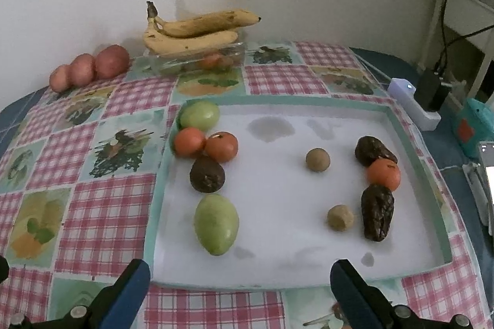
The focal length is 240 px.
1. Is the green mango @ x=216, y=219 less broad than 0.02 m?
no
2. where is the white tray @ x=283, y=245 relative to the green mango @ x=216, y=219 in camera left/right, up/down, forward/back terms?
right 0.060 m, down 0.027 m, forward 0.022 m
